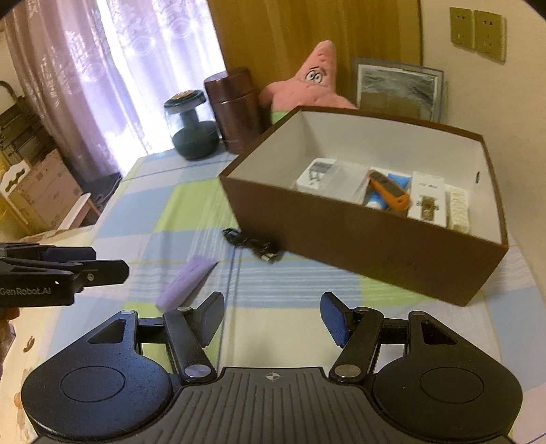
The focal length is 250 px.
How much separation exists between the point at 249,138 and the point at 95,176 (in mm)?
1845

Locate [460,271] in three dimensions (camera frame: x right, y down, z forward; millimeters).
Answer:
(194, 36, 209)

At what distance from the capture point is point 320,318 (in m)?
0.285

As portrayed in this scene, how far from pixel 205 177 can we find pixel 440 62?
61.2cm

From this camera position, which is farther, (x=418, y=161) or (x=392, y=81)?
(x=392, y=81)

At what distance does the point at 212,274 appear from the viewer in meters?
0.362

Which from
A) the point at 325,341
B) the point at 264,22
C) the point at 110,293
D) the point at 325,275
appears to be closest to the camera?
the point at 325,341

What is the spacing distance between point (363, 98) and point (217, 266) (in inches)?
19.37

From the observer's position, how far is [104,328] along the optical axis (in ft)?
0.226

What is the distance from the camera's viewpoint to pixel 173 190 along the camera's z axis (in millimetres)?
531

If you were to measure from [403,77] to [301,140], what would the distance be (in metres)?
0.290

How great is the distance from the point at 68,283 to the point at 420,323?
0.174 m

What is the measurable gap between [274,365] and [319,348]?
0.175ft

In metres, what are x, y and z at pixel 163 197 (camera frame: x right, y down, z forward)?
(-0.238, -0.086, 0.519)

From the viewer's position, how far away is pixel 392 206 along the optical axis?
32.4 cm

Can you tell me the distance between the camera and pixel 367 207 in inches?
8.80

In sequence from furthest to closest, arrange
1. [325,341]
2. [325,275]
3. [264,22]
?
[264,22]
[325,275]
[325,341]

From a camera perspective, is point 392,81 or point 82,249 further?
point 392,81

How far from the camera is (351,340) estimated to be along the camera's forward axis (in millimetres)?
71

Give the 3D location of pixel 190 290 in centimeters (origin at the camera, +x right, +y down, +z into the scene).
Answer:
(-11.2, 7.4, 33.6)

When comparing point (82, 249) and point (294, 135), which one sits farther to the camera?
point (294, 135)

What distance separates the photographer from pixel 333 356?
9.89 inches

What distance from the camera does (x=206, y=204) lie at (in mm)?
475
